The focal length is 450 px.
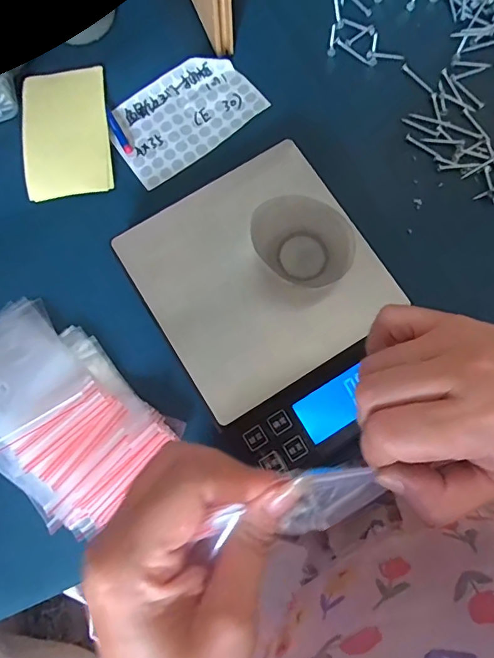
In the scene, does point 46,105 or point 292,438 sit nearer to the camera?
point 292,438

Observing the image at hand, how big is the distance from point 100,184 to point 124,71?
104 millimetres

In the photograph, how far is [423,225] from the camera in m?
0.359

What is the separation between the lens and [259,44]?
38.9 cm

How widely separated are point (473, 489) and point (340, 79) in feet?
1.136

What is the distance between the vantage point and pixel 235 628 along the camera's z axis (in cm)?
15.6

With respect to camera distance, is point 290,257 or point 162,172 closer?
point 290,257

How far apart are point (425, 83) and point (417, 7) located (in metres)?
0.078

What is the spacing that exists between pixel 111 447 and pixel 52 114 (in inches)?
10.81

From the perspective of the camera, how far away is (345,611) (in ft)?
0.894

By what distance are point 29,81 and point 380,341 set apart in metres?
0.363

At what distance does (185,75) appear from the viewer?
1.255 ft

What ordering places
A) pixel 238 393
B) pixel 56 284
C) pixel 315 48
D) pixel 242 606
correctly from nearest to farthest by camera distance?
pixel 242 606 → pixel 238 393 → pixel 56 284 → pixel 315 48

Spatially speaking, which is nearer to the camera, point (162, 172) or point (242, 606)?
point (242, 606)

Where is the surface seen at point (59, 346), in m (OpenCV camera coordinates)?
(-0.141, 0.013, 0.337)

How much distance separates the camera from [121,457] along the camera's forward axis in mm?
301

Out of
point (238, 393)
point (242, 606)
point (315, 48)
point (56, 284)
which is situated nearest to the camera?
point (242, 606)

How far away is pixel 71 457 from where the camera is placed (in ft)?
1.015

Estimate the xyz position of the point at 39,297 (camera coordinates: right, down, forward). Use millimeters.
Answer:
(-162, -25, 351)

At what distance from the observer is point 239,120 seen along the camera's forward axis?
0.375 meters

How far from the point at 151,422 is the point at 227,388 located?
60 mm

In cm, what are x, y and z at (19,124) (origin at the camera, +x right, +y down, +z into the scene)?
(-18.8, -16.9, 37.0)

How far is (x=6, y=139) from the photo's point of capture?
1.212ft
